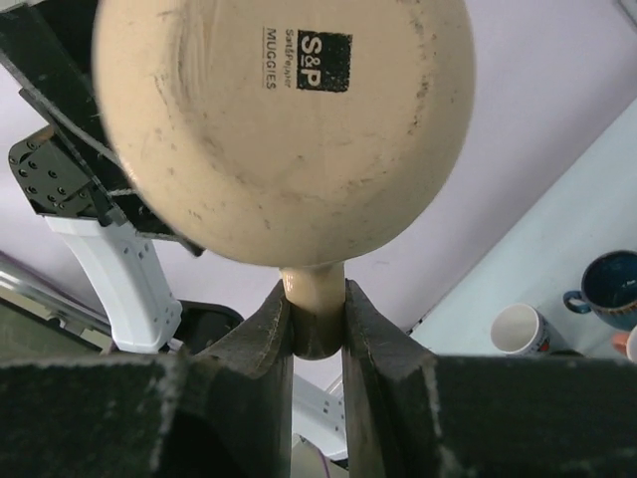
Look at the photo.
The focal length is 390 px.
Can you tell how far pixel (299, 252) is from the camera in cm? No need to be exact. 9
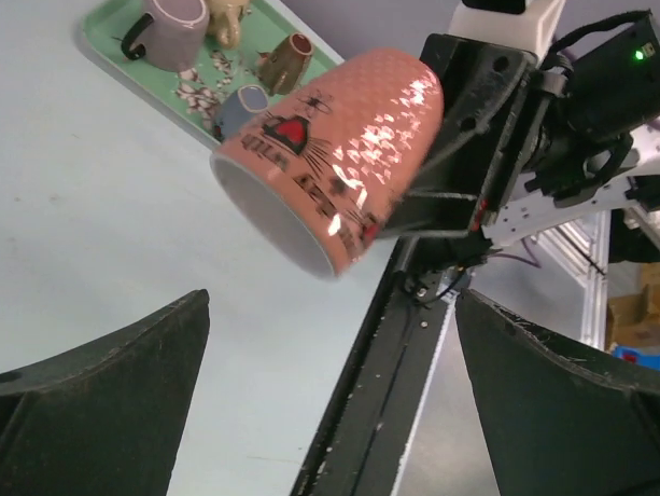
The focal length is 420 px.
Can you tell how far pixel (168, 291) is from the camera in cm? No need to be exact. 52
